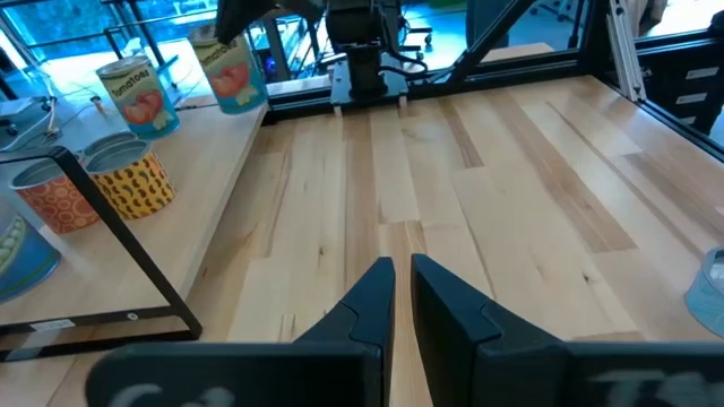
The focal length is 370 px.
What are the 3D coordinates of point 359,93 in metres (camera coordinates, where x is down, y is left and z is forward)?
(-0.188, 0.011, 0.605)

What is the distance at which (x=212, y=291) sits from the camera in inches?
13.58

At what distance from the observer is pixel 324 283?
335 mm

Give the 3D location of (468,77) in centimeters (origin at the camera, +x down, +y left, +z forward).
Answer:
(-21.6, -17.2, 61.0)

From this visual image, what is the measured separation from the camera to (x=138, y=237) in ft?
1.148

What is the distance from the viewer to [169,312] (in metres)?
0.283

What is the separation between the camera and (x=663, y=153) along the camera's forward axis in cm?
41.3

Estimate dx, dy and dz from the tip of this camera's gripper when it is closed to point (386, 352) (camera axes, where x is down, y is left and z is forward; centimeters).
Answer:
(0.6, 0.7, -4.6)

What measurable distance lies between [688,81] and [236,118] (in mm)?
728

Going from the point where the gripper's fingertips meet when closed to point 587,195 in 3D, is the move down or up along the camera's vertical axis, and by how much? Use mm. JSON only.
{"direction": "up", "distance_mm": 32}

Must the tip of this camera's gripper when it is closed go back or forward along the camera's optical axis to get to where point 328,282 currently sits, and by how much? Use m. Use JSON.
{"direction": "forward", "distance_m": 0.225}

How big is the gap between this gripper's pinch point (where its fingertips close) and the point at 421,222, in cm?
27.5

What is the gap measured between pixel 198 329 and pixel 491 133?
417 mm

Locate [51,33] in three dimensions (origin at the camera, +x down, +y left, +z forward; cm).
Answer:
(-173.1, 313.1, 361.7)

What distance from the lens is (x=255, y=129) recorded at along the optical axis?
0.514 metres

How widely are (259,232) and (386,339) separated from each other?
0.361 metres

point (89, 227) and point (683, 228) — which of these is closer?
point (683, 228)

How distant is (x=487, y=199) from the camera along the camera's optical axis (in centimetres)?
39.3

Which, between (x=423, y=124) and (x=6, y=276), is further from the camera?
(x=423, y=124)

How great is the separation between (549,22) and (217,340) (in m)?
3.813

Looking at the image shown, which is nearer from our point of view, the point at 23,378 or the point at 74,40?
the point at 23,378

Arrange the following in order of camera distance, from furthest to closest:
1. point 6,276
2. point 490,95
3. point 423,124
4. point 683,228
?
point 490,95, point 423,124, point 683,228, point 6,276

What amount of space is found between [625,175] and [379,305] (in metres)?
0.426

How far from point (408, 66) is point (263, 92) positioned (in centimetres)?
26.5

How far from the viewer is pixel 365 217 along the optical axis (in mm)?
397

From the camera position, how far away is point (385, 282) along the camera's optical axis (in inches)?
3.37

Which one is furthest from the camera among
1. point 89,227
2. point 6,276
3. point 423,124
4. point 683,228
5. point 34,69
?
point 34,69
